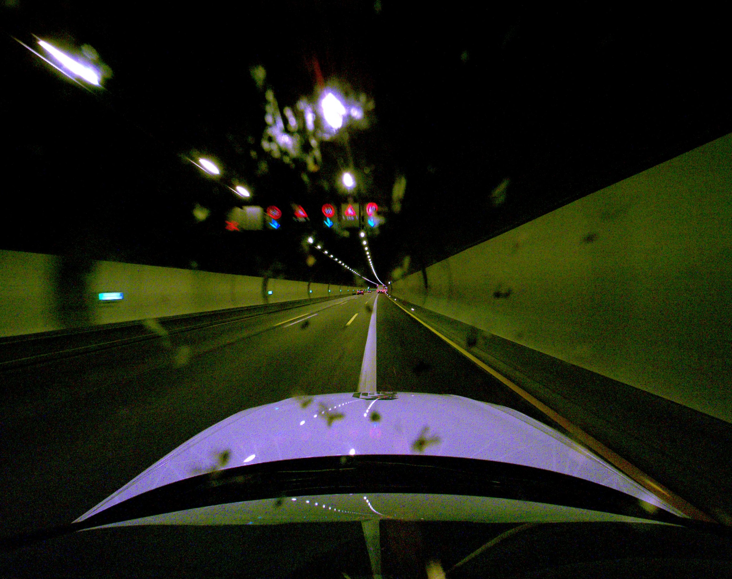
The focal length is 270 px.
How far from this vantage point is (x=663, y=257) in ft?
12.1

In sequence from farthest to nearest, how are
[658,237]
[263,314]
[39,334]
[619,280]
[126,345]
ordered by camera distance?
[263,314]
[39,334]
[126,345]
[619,280]
[658,237]

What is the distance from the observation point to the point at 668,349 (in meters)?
3.49

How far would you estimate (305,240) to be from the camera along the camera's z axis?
105 ft

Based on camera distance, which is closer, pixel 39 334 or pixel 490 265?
pixel 490 265

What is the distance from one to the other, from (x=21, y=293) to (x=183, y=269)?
26.9ft

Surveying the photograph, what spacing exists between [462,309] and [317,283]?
4903 cm

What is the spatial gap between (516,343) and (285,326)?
29.1 feet

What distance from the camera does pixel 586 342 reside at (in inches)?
189

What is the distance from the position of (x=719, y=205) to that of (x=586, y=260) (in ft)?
6.62

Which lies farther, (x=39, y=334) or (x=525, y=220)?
(x=39, y=334)

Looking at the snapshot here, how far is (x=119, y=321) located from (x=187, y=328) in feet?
19.4

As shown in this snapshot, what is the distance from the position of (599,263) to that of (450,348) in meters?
3.56

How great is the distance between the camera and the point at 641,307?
395 cm

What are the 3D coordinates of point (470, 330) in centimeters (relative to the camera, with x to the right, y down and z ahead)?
(327, 139, 900)

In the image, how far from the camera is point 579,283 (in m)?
5.20

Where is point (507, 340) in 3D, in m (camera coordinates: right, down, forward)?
(3.56, 1.36, 7.15)

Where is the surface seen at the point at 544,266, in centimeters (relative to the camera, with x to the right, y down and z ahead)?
(397, -49, 627)

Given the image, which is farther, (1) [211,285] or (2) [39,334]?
(1) [211,285]

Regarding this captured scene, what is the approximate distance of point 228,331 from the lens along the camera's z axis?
10.7 metres

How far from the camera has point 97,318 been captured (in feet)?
41.0

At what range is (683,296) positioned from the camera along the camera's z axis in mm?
3421

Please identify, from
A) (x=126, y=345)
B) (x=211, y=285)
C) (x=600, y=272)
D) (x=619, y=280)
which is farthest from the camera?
(x=211, y=285)
